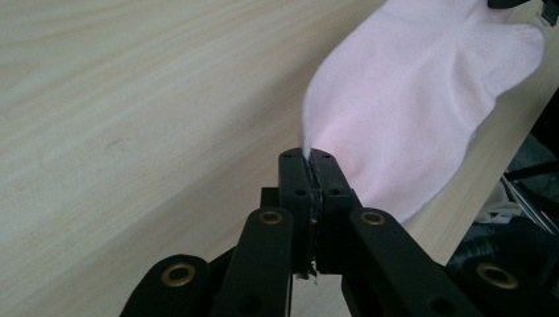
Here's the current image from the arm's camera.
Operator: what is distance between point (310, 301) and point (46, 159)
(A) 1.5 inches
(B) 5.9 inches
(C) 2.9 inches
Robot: (B)
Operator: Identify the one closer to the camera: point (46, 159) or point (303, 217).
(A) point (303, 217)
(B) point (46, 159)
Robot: (A)
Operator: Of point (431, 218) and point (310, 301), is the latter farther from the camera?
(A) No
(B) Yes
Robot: (A)
